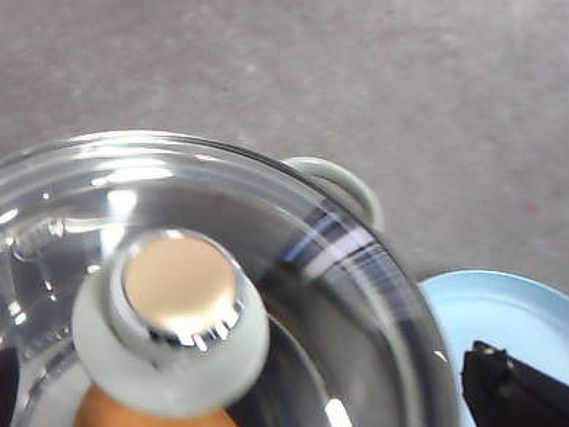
How much further from the camera does the spot at 207,92 appear to be than the spot at 60,365? 23.0 cm
20 cm: is the spot at 345,235 farther than that from the camera? Return a boolean. true
I want to know how far the knob at 174,319 is from the camera. 21.6 cm
